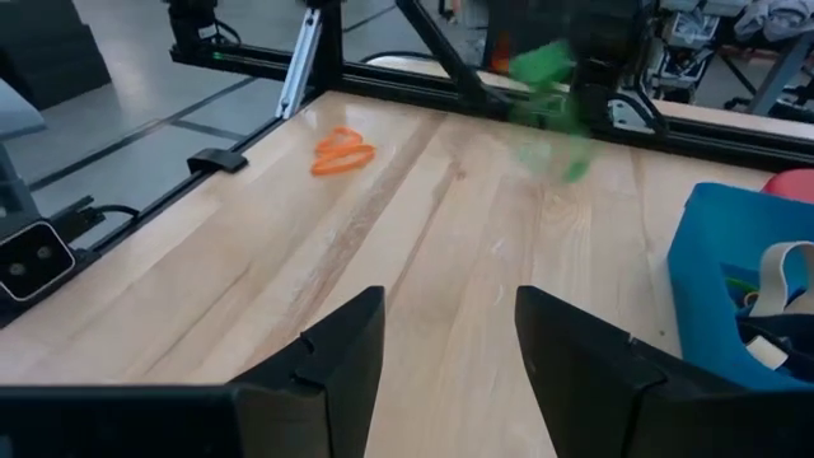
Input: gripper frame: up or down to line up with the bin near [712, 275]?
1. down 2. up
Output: 1
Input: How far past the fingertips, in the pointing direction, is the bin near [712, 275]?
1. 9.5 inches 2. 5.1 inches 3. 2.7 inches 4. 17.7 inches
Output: 2
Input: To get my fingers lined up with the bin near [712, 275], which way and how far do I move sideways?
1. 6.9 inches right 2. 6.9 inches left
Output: 1
